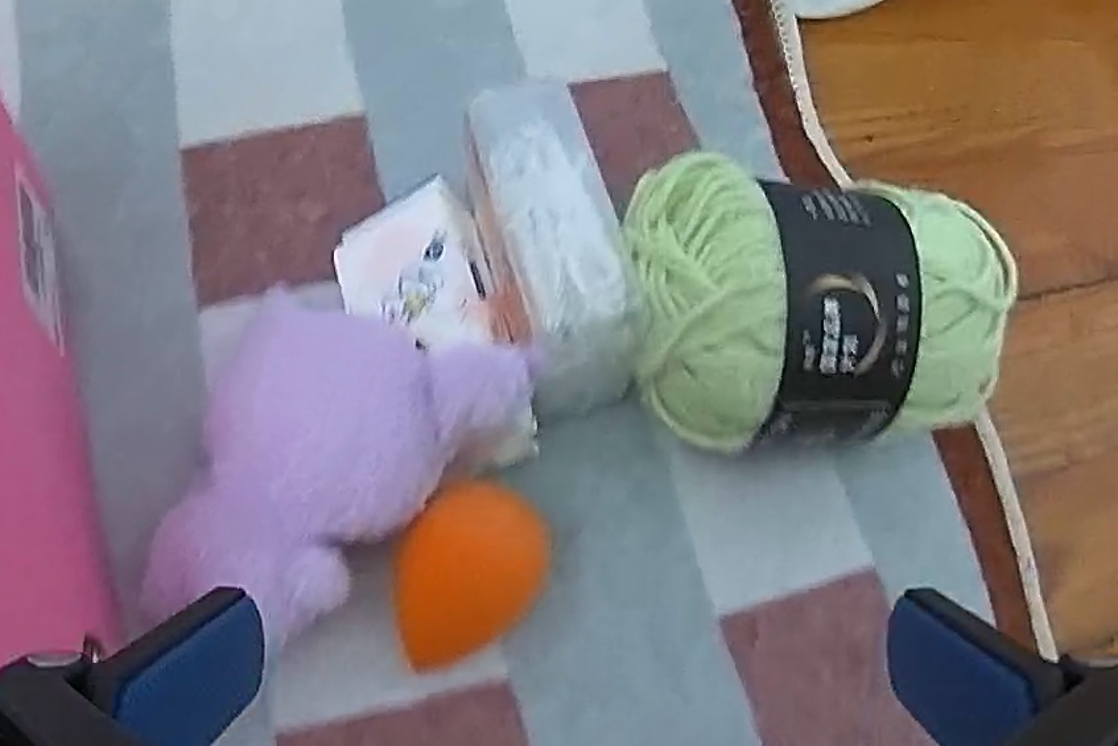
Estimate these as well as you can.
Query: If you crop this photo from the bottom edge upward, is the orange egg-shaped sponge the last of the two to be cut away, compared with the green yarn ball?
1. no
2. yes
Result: 1
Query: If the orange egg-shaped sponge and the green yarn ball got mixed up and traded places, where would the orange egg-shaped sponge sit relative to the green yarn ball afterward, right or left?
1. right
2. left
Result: 1
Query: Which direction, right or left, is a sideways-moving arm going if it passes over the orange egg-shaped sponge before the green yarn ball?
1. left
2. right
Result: 2
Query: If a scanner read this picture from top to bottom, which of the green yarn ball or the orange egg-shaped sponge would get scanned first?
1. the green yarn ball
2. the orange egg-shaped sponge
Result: 1
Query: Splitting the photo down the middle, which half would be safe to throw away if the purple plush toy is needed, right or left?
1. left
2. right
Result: 2
